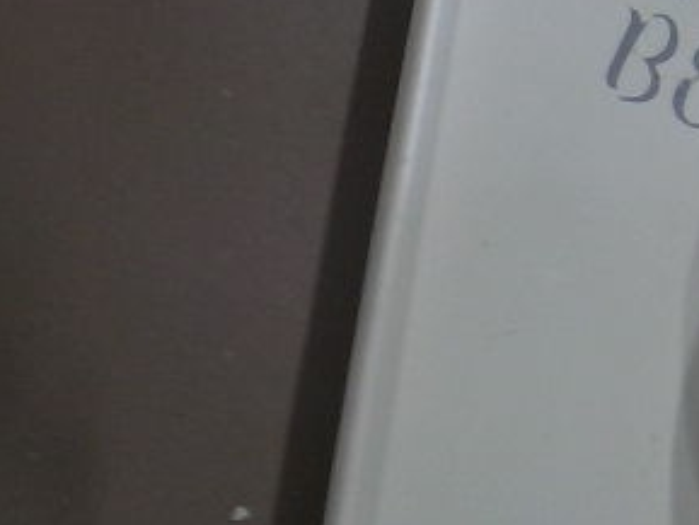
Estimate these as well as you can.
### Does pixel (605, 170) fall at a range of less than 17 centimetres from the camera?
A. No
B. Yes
A

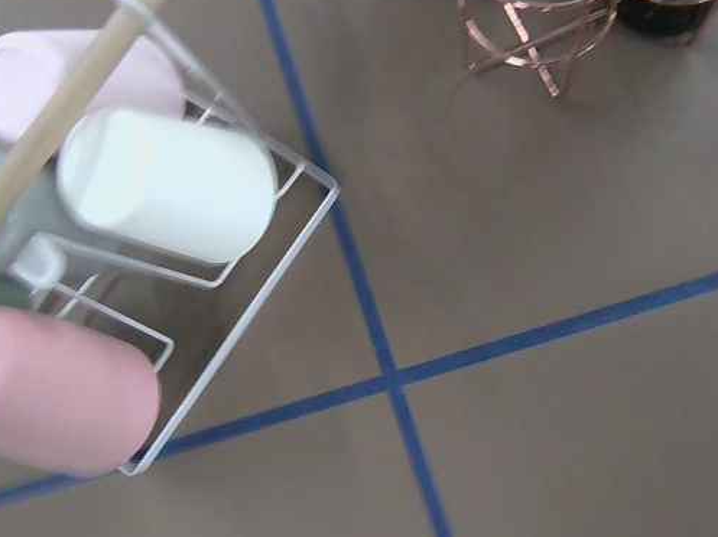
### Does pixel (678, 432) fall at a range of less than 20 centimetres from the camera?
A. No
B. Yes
A

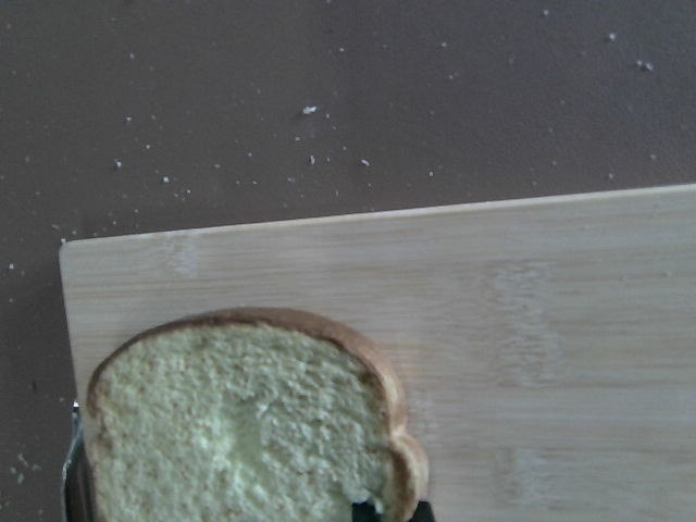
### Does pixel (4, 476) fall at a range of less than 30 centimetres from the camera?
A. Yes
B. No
A

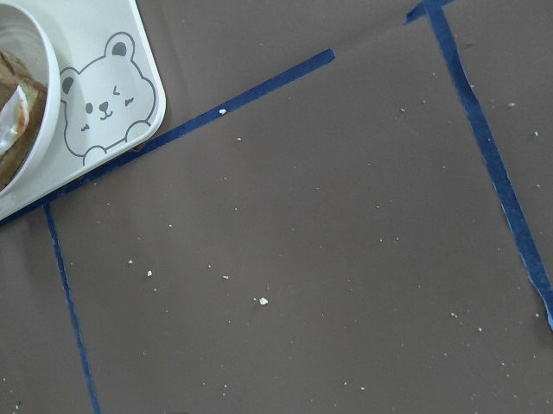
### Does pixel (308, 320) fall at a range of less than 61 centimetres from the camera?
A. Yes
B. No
A

